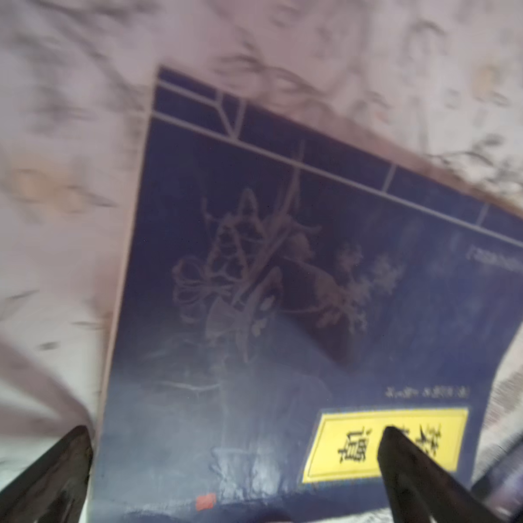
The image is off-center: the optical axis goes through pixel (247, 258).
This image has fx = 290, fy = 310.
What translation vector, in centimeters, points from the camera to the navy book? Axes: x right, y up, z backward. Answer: (3.3, -0.6, -10.3)
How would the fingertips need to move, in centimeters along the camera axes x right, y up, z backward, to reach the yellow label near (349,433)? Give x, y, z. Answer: (4.8, -1.5, -3.1)
